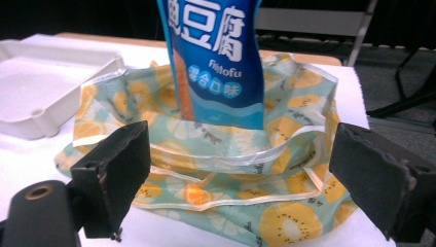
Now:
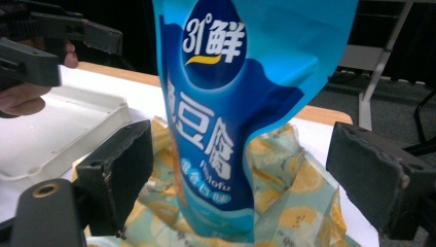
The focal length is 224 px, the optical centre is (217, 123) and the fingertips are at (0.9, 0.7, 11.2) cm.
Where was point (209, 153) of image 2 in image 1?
[217, 48]
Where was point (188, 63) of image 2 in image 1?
out of view
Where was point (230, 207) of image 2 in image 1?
[241, 101]
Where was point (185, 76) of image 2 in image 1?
out of view
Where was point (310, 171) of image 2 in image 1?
[309, 75]
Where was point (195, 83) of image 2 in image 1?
out of view
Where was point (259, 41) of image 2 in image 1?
out of view
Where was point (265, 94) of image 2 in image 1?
out of view
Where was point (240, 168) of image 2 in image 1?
[251, 43]
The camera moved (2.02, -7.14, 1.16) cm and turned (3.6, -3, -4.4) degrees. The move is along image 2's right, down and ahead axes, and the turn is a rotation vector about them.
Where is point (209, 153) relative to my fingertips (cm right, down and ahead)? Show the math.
In image 1: (217, 48)
Lens distortion: small
Without the rotation = (217, 48) rotated by (-3.6, 3, 4.4) degrees = (234, 64)
Parallax in y = 64 - 153 = -89 px
Pixels from centre = 64 - 123 = -59 px
Depth = (focal length * move down - pixels from centre * move ahead) / parallax = (224 * (-7.14) - (-59) * 1.16) / (-89) = (-1599.36 - (-68.44)) / (-89) = -1530.92 / (-89) = 17.2 cm
Right of the camera = (x - centre x) * depth / focal length = (209 - 217) * 17.2 / 224 = -0.6 cm
Down from the camera = (y - centre y) * depth / focal length = (153 - 123) * 17.2 / 224 = 2.3 cm
Offset = (right, down, depth) - fingertips = (-0.6, 2.3, 17.2) - (0.9, 0.7, 11.2) = (-1.5, 1.6, 6.0) cm
Is that point where the fingertips would close? no
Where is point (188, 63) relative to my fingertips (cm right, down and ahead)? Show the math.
In image 1: out of view, so can't triangulate
Estimated depth ~ 17.3 cm
Right of the camera = (x - centre x) * depth / focal length = (188 - 217) * 17.3 / 224 = -2.2 cm
Down from the camera = (y - centre y) * depth / focal length = (63 - 123) * 17.3 / 224 = -4.6 cm
Offset = (right, down, depth) - fingertips = (-2.2, -4.6, 17.3) - (0.9, 0.7, 11.2) = (-3.1, -5.3, 6.1) cm
Is that point where the fingertips would close? no
